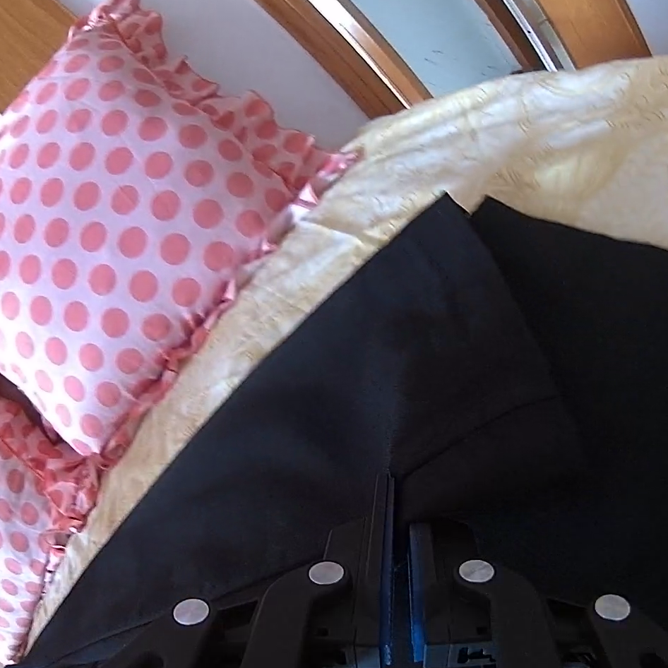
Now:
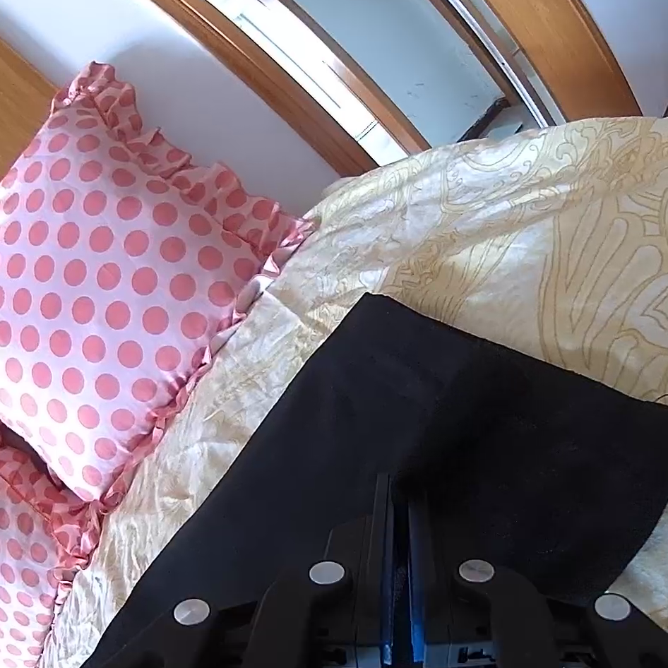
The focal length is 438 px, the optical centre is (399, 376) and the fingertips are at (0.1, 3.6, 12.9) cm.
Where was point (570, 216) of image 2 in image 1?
out of view
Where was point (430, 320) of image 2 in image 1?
[544, 222]
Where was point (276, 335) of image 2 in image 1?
[323, 258]
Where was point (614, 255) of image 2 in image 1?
out of view
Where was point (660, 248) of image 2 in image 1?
out of view
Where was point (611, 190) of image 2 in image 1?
out of view
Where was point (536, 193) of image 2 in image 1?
[637, 116]
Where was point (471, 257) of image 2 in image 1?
[578, 168]
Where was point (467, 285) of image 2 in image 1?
[580, 192]
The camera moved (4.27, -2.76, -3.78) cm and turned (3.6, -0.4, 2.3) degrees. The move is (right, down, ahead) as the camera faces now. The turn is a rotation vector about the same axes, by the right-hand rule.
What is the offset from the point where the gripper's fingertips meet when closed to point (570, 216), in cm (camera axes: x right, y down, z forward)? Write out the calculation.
In image 1: out of view, so can't triangulate
Estimated depth ≈ 18.1 cm
Right of the camera ≈ 7.9 cm
Down from the camera ≈ -7.4 cm
From the fingertips = (right, down, depth) - fingertips = (7.9, -7.4, 18.1) - (0.1, 3.6, 12.9) = (7.8, -11.0, 5.2) cm
Between the fingers? no
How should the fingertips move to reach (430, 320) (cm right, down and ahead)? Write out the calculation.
In image 1: (544, 222)
Lens distortion: too large to triangulate
Estimated depth ≈ 19.1 cm
Right of the camera = (x - centre x) * depth / focal length = (430 - 399) * 19.1 / 438 = 1.4 cm
Down from the camera = (y - centre y) * depth / focal length = (320 - 376) * 19.1 / 438 = -2.4 cm
From the fingertips = (right, down, depth) - fingertips = (1.4, -2.4, 19.1) - (0.1, 3.6, 12.9) = (1.3, -6.0, 6.2) cm
Between the fingers? no
